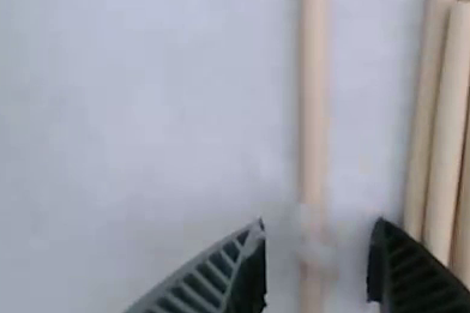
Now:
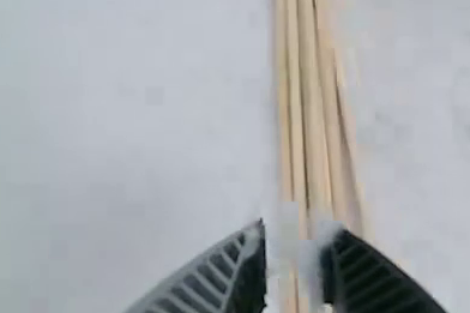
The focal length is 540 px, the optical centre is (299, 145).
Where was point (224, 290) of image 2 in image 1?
on the gripper
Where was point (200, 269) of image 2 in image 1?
on the gripper
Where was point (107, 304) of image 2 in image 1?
out of view
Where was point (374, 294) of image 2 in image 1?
on the gripper
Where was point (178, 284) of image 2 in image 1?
on the gripper
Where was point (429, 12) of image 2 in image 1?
out of view
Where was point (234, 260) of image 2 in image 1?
on the gripper
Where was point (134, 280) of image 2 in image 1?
out of view
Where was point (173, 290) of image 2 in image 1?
on the gripper
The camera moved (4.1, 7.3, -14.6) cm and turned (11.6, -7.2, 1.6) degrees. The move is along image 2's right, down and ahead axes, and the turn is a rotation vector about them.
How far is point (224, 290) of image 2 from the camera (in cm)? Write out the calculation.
Same point in image 1: it moves with the camera, so can't triangulate
Depth by eye ≈ 10.4 cm
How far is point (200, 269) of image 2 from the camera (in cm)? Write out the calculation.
Same point in image 1: it moves with the camera, so can't triangulate
Depth by eye ≈ 10.9 cm
